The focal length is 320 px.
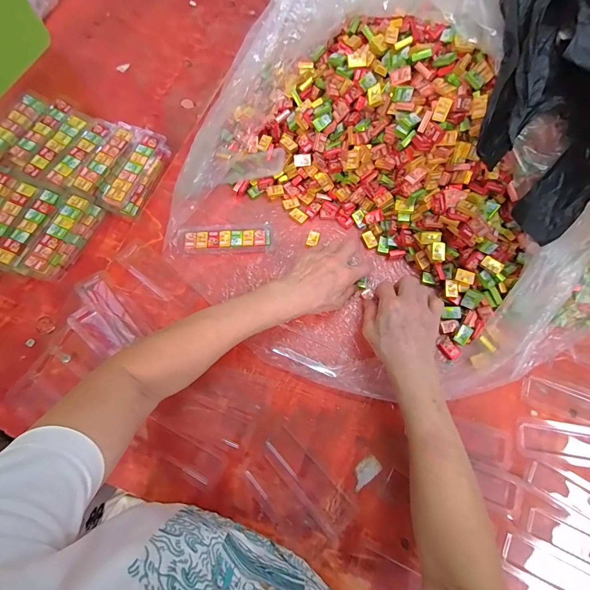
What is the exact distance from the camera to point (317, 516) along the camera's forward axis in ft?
1.284

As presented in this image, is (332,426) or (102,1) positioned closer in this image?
(332,426)

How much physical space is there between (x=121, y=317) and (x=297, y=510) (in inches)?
13.36

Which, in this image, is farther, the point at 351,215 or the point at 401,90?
the point at 351,215

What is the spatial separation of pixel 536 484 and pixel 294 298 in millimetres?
375

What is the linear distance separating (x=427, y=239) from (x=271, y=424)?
327mm

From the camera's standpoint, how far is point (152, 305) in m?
0.460

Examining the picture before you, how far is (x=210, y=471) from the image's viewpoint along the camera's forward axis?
403 mm

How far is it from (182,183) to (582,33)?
492 millimetres

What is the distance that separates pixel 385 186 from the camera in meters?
0.472

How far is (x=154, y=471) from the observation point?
0.401 m

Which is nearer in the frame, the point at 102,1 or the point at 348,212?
the point at 348,212

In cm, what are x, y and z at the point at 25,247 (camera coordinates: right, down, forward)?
(-38.3, -6.9, 45.2)

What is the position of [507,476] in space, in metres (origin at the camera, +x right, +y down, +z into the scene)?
(0.263, 0.223, 0.402)

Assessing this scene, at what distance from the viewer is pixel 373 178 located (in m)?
0.471

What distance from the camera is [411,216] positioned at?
0.452m

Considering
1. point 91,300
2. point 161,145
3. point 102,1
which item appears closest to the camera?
point 91,300

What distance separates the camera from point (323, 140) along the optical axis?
1.528 feet

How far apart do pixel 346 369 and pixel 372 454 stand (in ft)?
0.360

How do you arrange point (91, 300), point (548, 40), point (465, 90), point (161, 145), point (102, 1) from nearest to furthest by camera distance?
point (548, 40) < point (465, 90) < point (91, 300) < point (161, 145) < point (102, 1)

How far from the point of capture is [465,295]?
1.458 feet

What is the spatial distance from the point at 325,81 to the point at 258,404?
476 mm

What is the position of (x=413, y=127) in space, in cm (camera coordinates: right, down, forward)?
(15.3, -21.6, 40.6)
